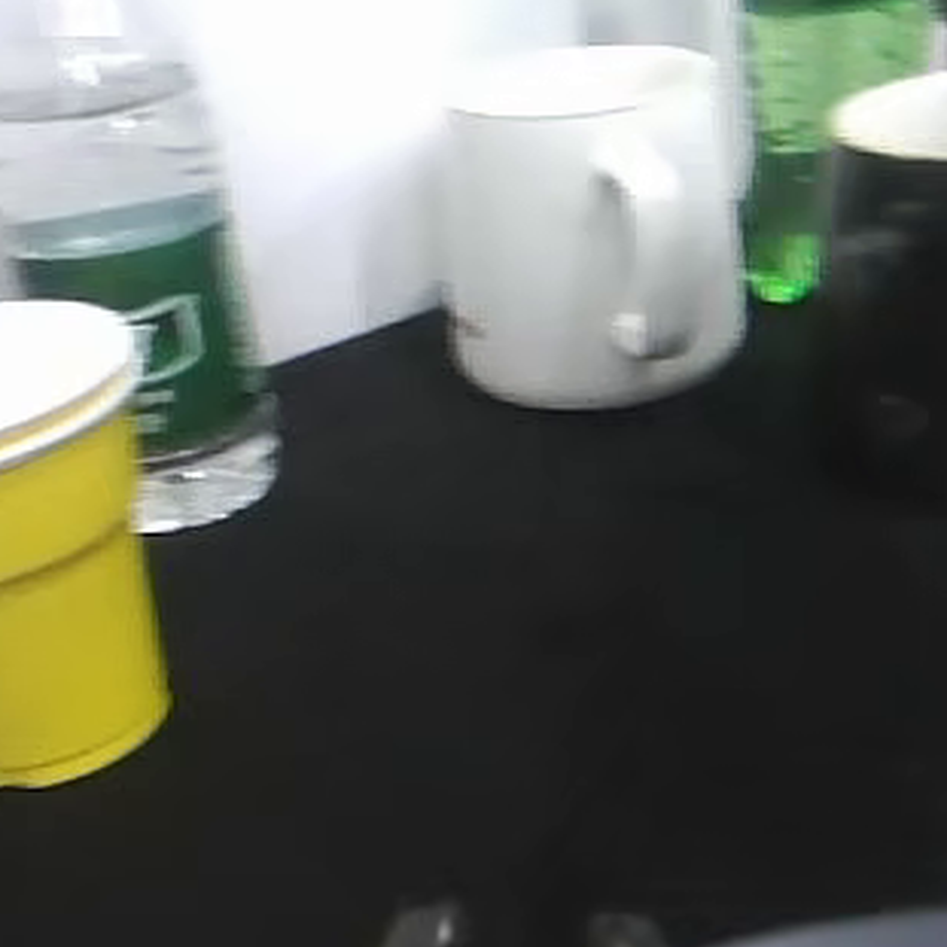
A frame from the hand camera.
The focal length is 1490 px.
### What does the cup seen at [589, 190] measure across?
(A) 4.8cm
(B) 14.7cm
(C) 2.7cm
(D) 8.4cm
D

### the depth at the cup seen at [589, 190]?
(A) 19.1cm
(B) 40.5cm
B

